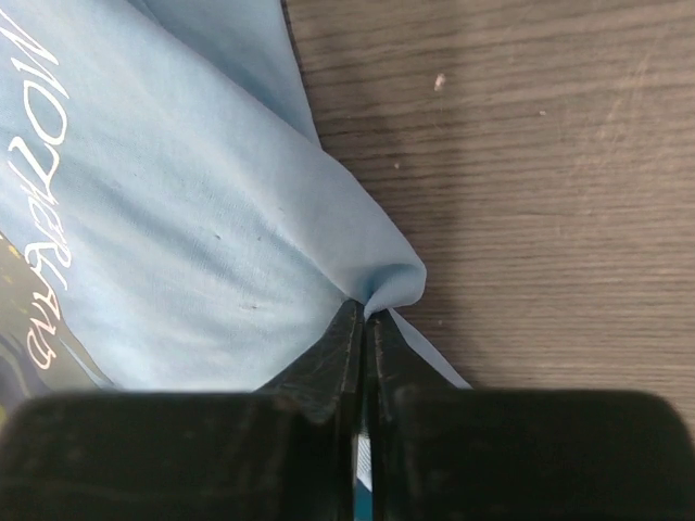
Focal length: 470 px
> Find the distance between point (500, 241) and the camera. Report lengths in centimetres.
Point (500, 241) lies at roughly 13.1 centimetres from the camera.
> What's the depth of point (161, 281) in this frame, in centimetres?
In this image, the depth of point (161, 281) is roughly 16.6 centimetres.
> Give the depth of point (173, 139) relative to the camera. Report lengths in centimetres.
The range from the camera to point (173, 139) is 13.9 centimetres.
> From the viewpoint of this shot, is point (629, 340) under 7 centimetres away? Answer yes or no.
no
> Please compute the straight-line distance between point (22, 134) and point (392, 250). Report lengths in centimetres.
The straight-line distance between point (22, 134) and point (392, 250) is 12.3 centimetres.
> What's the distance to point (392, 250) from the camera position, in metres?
Point (392, 250) sits 0.134 metres from the camera.
